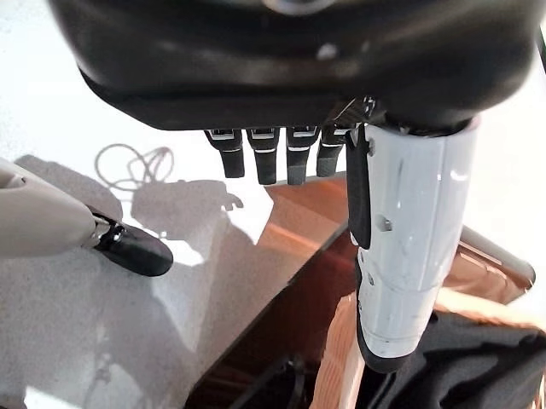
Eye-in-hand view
1. Which is at less depth: the surface at (212, 269) or the surface at (528, 146)?
surface at (212, 269)
2. Estimate the distance from the camera to the surface at (509, 187). Answer in cm. No need to be exact. Just the number.
87
3. Checking: how far is the surface at (66, 136) from my camera right now (cm)? No need to be exact. Just the number.
46
